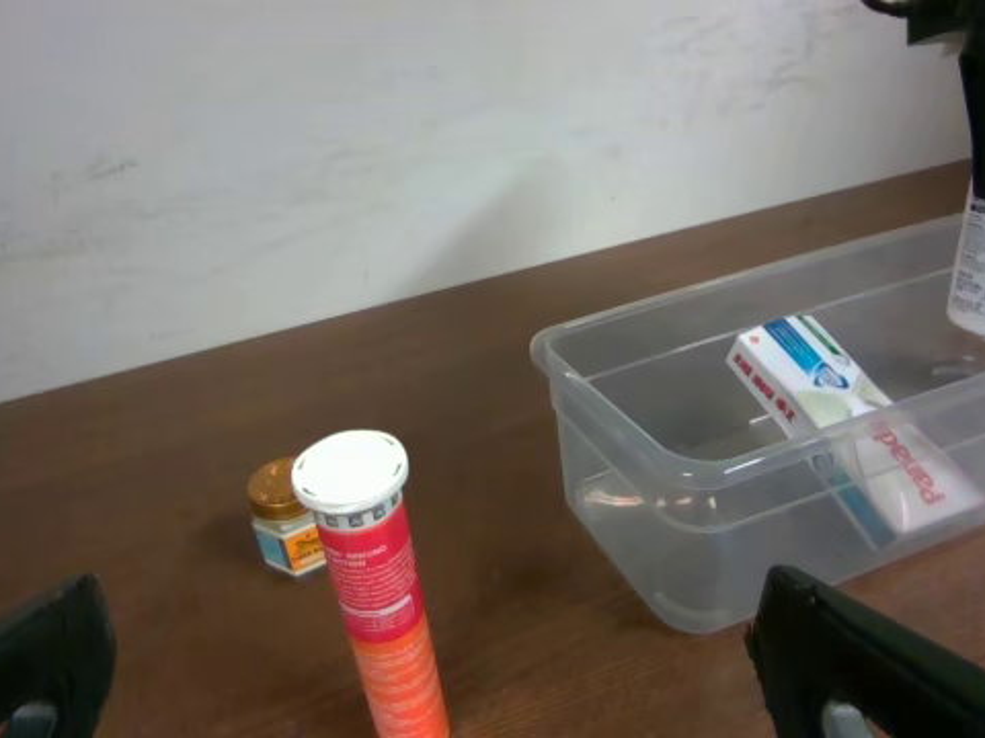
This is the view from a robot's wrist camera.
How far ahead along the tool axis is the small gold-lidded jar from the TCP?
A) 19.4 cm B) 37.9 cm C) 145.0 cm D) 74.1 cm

A

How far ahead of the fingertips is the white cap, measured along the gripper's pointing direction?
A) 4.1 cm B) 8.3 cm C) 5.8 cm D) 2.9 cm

B

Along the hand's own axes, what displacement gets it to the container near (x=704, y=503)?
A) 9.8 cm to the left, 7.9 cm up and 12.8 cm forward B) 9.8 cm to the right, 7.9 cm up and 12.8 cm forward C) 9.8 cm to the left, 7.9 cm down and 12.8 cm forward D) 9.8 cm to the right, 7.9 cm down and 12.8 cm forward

D

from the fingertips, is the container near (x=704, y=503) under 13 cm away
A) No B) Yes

A

